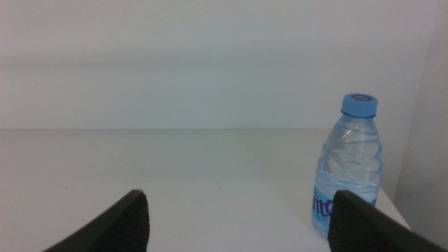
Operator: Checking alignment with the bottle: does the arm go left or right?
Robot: My answer: right.
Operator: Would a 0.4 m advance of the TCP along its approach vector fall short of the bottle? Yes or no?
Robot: no
